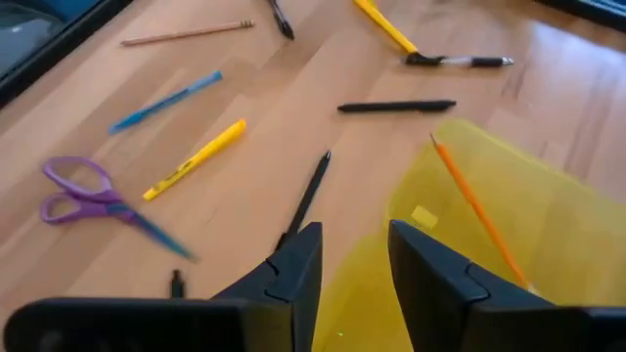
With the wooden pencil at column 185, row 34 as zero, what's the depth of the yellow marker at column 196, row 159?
Around -8.6 cm.
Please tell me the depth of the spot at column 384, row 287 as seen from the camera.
Around 30.9 cm.
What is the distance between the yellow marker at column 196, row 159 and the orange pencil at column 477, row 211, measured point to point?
Around 31.2 cm.
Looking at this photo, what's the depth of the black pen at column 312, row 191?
Around 34.4 cm.
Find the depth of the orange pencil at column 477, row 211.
Around 33.4 cm.
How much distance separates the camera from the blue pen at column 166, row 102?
Around 39.5 cm.
